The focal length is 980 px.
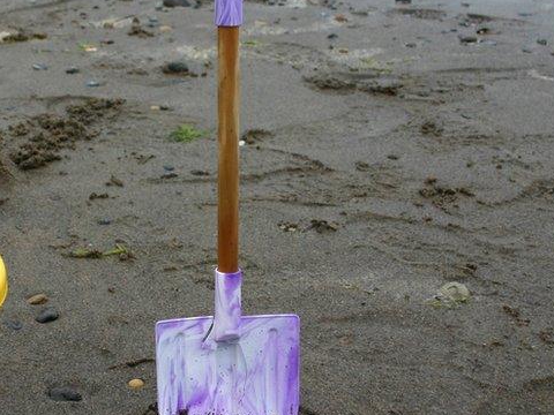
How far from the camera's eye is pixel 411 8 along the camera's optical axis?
575 cm

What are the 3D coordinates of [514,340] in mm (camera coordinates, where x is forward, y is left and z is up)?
(2726, -640, -361)

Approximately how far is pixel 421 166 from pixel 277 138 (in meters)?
0.59

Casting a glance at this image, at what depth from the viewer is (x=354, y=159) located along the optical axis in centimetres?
380

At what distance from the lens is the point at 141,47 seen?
193 inches

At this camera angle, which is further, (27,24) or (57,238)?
(27,24)

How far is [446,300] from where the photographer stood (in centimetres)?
290

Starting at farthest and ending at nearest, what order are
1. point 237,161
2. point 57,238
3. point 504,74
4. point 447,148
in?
point 504,74
point 447,148
point 57,238
point 237,161

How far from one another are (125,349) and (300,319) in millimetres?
504

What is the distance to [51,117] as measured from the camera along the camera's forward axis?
397 centimetres

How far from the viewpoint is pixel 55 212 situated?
328 centimetres

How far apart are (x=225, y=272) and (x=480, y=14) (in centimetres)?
388

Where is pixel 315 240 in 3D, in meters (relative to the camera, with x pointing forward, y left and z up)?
(3.20, -0.12, -0.11)

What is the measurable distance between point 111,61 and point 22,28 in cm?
72

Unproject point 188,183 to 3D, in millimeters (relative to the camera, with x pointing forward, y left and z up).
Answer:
(3553, 322, 86)

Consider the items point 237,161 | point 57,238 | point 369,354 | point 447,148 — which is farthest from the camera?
point 447,148

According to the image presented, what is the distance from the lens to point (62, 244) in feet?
10.1

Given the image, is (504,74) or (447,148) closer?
(447,148)

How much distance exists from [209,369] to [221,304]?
0.54 ft

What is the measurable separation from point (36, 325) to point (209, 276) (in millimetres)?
567

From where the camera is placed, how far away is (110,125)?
3.98 m

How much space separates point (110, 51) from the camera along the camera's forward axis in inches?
190

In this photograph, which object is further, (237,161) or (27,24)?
(27,24)
